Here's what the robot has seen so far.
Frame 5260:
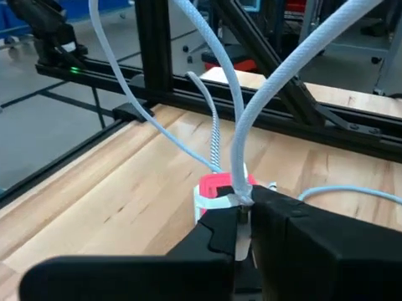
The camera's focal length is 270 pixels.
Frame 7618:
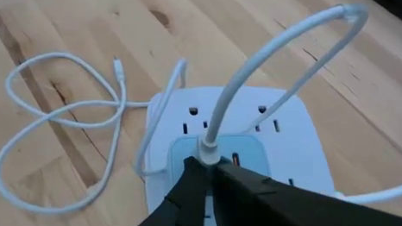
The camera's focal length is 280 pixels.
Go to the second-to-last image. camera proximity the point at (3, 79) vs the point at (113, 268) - the point at (113, 268)
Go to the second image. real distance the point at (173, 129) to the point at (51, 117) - 9 cm
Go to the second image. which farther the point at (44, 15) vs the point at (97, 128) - the point at (44, 15)
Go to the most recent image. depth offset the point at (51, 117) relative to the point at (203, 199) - 10 cm
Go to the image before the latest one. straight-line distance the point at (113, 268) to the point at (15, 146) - 159 cm
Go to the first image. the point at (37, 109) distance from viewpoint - 161 cm
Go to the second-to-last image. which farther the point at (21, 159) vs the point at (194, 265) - the point at (21, 159)
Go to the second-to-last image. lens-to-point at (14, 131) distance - 145 cm
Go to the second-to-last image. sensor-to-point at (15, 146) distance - 135 cm
